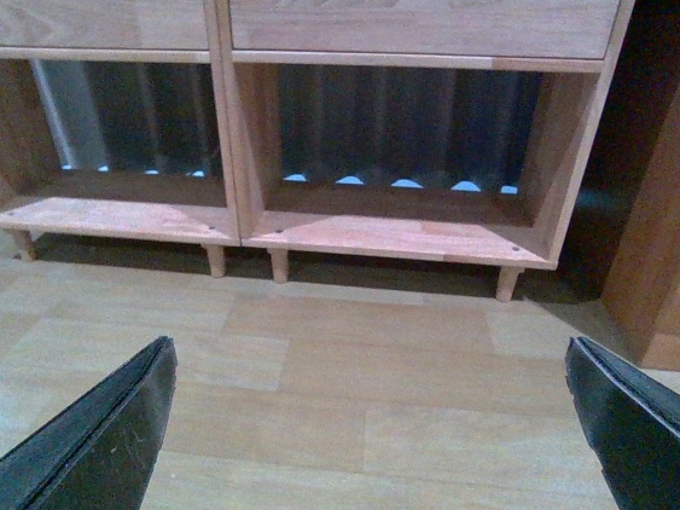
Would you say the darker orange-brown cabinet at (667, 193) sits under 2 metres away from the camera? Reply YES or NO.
YES
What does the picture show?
A low view across a light wood-look floor shows pale wooden shelf units on short legs, with a dark curtain behind them, an orange-brown wooden piece at the right, and two dark gripper fingers at the bottom corners.
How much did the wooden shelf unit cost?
I can't tell the shelf unit's price from the photo.
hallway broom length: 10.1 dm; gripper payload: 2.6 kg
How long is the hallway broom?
The hallway broom is 10.1 dm long.
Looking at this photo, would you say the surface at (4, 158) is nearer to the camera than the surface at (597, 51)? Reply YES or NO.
NO
